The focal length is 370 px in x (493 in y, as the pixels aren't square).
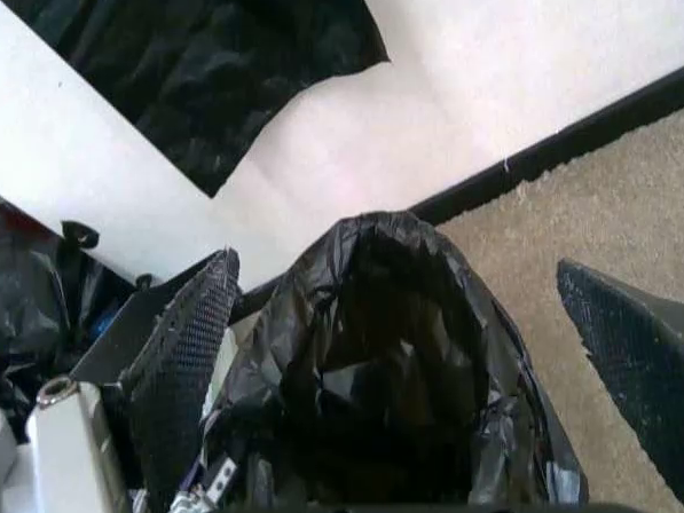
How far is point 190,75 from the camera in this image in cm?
44.2

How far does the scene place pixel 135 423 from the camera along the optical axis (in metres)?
0.068

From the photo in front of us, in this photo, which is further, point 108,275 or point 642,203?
point 108,275

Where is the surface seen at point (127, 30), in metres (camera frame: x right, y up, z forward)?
(-0.226, 0.179, 0.390)

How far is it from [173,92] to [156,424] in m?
0.437

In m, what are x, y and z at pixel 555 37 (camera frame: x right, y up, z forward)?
(0.261, 0.202, 0.446)

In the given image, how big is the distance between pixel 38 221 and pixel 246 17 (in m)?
0.574

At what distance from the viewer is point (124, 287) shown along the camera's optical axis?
0.823 metres

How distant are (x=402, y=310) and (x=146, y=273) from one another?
0.659 metres

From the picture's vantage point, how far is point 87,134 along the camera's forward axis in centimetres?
57.3

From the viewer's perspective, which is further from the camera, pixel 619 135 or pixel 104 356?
pixel 619 135

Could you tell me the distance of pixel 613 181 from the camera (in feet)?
1.681

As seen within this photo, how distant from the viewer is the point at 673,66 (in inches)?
18.35

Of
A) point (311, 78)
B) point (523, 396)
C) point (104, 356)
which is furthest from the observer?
point (311, 78)

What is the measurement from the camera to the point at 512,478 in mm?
224

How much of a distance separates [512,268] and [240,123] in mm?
426

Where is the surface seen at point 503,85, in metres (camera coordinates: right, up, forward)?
(0.217, 0.173, 0.492)

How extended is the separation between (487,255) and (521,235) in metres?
0.056

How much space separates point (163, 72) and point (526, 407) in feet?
1.451

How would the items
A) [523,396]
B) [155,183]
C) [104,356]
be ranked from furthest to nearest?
[155,183], [523,396], [104,356]

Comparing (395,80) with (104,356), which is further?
(395,80)

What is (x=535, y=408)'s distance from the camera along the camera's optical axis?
9.88 inches

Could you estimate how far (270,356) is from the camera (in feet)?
1.105
